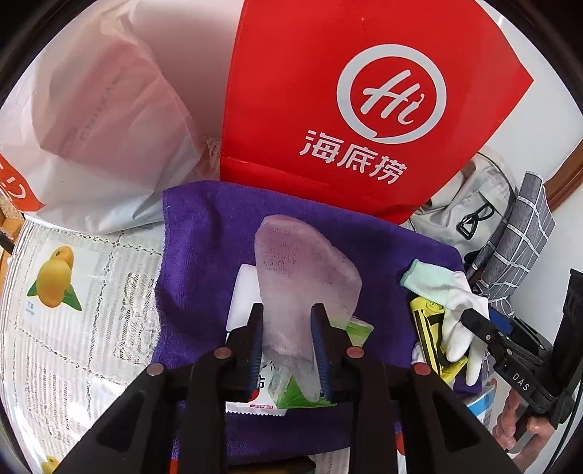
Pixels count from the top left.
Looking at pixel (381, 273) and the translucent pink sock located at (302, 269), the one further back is pixel (381, 273).
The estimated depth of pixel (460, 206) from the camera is 228 millimeters.
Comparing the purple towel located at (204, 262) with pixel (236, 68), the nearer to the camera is pixel (236, 68).
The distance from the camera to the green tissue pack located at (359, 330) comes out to 139 millimeters.
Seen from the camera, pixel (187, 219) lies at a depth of 160 millimeters.
